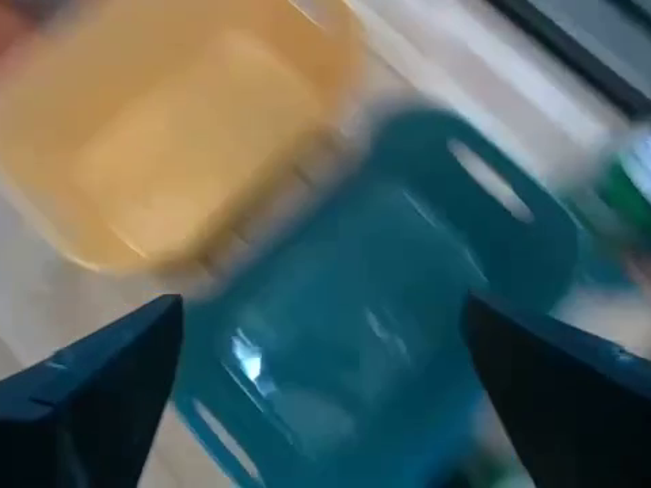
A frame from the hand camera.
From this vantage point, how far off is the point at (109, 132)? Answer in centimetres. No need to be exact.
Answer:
41 centimetres.
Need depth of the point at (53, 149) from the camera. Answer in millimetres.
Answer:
365 millimetres.
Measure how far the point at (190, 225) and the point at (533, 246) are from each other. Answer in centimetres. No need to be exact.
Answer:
29 centimetres.
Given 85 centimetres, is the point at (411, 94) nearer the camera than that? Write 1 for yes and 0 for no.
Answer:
1
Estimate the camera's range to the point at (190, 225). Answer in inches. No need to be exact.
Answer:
16 inches.
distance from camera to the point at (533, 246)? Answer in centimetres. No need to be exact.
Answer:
34 centimetres.
